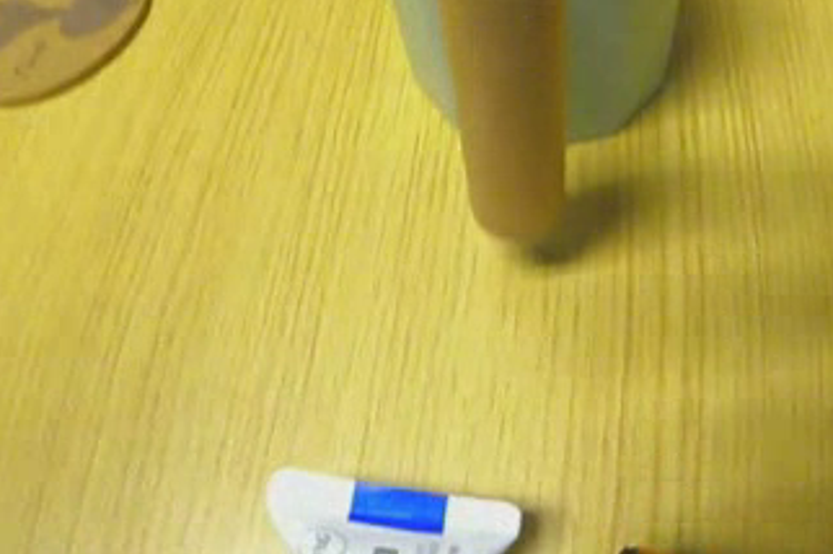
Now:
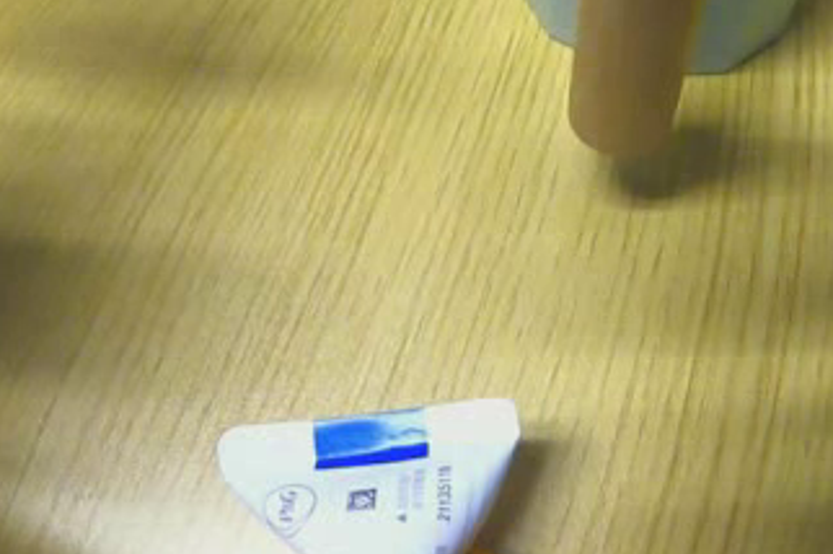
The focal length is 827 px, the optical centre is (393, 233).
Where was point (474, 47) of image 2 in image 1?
[386, 148]
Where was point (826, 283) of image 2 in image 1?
[731, 315]
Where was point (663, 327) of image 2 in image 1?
[589, 383]
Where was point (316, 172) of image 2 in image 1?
[264, 288]
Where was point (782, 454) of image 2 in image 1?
[717, 476]
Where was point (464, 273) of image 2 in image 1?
[409, 361]
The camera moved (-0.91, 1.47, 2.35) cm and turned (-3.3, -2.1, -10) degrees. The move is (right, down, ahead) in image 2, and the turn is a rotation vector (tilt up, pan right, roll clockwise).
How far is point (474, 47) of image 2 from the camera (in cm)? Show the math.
Match in image 1: (386, 148)
Lens distortion: too large to triangulate
Depth ≈ 20.4 cm
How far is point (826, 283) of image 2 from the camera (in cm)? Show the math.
Match in image 1: (731, 315)
Lens distortion: too large to triangulate
Depth ≈ 16.0 cm
